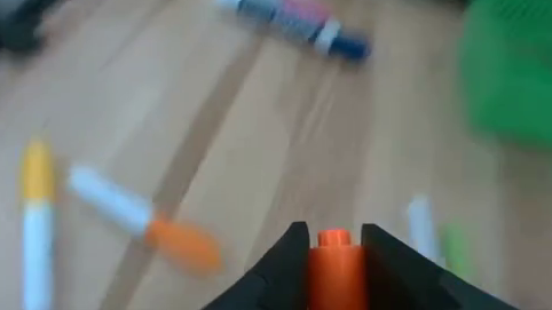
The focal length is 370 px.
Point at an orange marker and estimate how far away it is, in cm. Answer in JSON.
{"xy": [186, 244], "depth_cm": 17.6}
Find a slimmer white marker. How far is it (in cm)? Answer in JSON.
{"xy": [38, 164], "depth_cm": 18.1}
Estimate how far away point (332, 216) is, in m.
0.206
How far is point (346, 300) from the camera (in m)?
0.088
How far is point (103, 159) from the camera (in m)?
0.199
